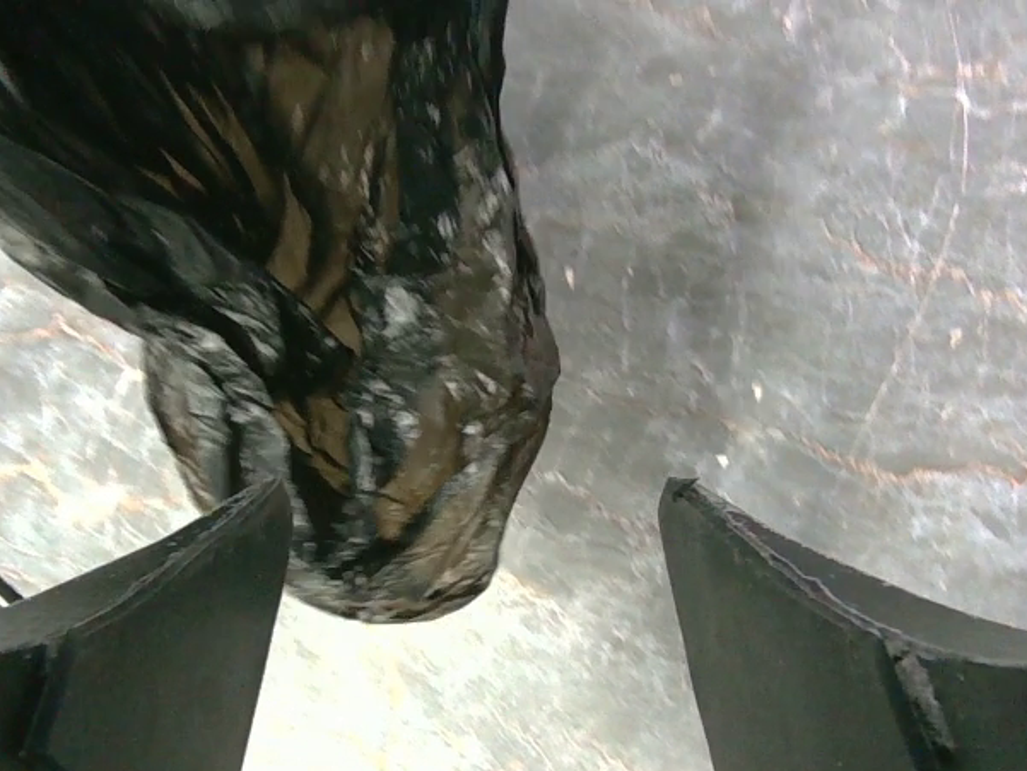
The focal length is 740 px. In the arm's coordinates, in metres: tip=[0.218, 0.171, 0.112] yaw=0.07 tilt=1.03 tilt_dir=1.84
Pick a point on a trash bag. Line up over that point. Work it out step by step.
Trash bag: at (351, 306)
Spot straight below the gripper: (570, 494)
Gap right in the picture ~ -0.017 m
Gap up in the picture ~ 0.035 m
Picture right, in the arm's axes = (cos(yaw), sin(yaw)) = (cos(0.07), sin(0.07)) = (0.998, 0.070)
Picture up, in the arm's axes = (-sin(yaw), cos(yaw)) = (-0.070, 0.998)
Move = gap right * picture right + gap up * picture up = -0.017 * (0.998, 0.070) + 0.035 * (-0.070, 0.998) = (-0.019, 0.034) m
Goal = tip + move = (0.218, 0.171) + (-0.019, 0.034) = (0.199, 0.205) m
Length of the move = sqrt((-0.019)**2 + 0.034**2) = 0.039 m
Lined up already (within 0.02 m)? 0.039 >= 0.02, so no
